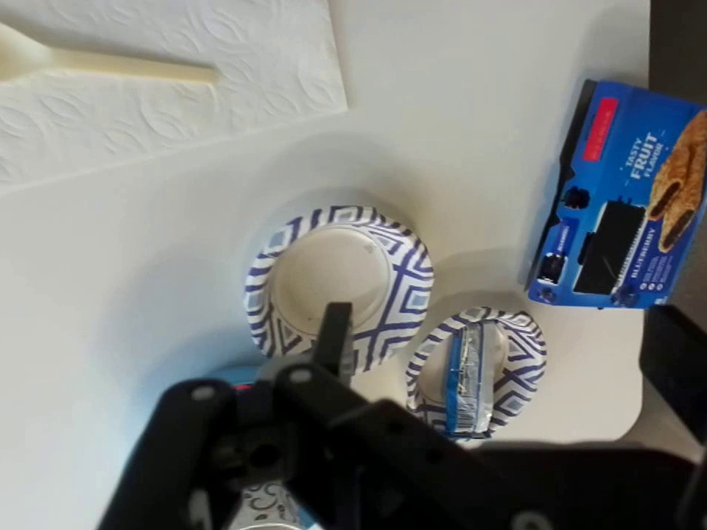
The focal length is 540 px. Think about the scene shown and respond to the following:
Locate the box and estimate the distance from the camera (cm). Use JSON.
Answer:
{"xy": [633, 199], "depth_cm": 45.2}

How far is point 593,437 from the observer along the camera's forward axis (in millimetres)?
642

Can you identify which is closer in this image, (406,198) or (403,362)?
(406,198)

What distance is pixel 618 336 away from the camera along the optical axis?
1.905 ft

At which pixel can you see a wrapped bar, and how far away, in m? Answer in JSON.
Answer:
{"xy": [468, 379], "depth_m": 0.504}

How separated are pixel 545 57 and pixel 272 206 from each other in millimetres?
249

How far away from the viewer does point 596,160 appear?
430 millimetres

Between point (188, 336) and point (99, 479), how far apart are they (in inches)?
5.88

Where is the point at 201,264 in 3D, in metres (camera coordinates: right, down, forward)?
(-0.114, 0.000, 0.419)

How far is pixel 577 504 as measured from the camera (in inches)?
3.14

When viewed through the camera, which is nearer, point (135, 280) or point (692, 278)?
point (135, 280)

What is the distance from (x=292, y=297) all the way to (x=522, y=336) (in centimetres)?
21.9

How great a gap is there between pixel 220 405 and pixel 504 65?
39.4 centimetres

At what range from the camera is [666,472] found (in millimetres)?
85

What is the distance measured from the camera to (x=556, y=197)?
1.486 feet

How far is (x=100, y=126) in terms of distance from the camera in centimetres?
36.3

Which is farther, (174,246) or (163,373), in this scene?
(163,373)

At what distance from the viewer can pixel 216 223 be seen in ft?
1.342

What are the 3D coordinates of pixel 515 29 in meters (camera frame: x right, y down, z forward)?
(0.126, -0.183, 0.412)
